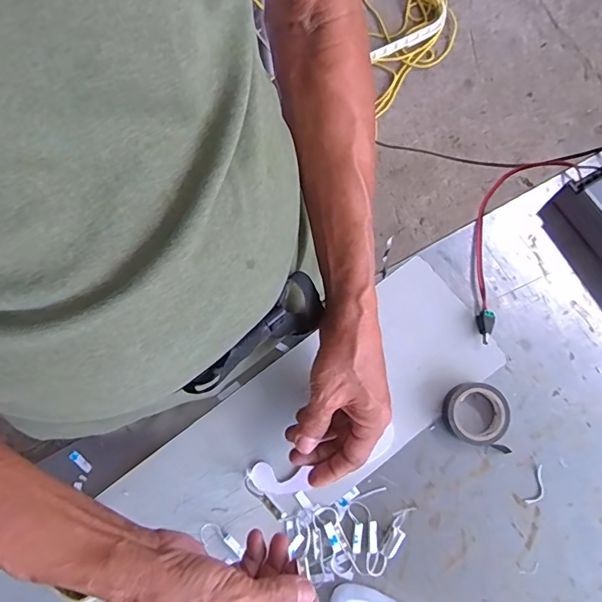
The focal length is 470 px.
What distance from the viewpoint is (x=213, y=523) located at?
440mm

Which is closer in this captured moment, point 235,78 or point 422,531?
point 235,78

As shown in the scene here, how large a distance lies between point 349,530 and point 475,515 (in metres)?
0.12

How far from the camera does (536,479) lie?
44.3 cm

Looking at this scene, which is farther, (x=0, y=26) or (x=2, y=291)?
(x=2, y=291)

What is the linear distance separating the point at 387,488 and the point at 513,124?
1256mm

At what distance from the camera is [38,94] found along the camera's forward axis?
0.18 meters

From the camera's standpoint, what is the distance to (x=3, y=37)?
157mm

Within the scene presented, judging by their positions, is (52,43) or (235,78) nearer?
(52,43)

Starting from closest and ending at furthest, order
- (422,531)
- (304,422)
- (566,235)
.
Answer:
(304,422) < (422,531) < (566,235)

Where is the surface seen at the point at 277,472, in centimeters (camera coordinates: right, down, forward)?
(-2.2, 16.1, 44.6)

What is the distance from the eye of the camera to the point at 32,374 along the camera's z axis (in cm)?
25.8

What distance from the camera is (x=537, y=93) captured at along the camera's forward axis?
1.38 m

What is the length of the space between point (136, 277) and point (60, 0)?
0.12 meters

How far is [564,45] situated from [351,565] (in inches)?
62.89

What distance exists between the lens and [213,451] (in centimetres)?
45.9

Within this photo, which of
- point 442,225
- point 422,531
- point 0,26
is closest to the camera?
point 0,26

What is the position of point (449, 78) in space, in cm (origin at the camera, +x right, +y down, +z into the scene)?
(43.3, -65.2, 138.5)

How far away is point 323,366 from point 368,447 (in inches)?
3.09

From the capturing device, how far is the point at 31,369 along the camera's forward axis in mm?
255

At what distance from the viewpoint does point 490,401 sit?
45.1 cm

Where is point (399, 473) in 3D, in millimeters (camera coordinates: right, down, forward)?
(94, 164, 450)

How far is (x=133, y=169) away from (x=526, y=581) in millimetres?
467
